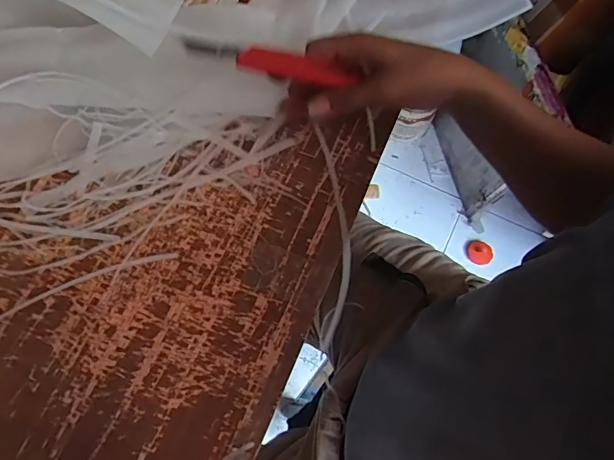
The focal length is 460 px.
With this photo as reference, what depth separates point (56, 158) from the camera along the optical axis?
0.465 metres

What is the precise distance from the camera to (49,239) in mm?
445

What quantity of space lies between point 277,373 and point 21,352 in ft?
0.754

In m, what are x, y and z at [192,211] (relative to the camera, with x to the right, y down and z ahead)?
(-0.115, -0.019, 0.464)

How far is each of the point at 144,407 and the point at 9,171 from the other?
271 millimetres

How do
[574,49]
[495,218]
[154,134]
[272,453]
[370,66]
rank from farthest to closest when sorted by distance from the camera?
[495,218] → [574,49] → [272,453] → [154,134] → [370,66]

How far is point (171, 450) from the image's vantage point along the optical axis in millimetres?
395

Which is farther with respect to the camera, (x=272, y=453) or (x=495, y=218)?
(x=495, y=218)

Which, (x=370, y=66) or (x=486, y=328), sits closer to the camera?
(x=486, y=328)

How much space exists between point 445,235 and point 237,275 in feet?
3.614

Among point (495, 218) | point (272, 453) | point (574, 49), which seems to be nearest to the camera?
point (272, 453)

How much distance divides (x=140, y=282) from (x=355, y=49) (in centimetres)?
29.4

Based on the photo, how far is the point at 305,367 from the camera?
1.281 meters

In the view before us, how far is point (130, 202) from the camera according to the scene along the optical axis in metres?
0.461

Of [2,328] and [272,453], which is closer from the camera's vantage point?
[2,328]

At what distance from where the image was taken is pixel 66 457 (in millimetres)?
389

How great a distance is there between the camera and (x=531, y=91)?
1049 mm

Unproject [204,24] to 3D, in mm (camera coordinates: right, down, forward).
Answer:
(-98, -196, 440)

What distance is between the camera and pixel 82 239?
443mm

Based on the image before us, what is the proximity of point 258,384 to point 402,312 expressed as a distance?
0.260 metres

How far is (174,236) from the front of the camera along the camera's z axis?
455 mm

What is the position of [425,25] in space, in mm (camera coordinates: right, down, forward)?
(138, -238, 535)

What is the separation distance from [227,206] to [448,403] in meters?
0.272
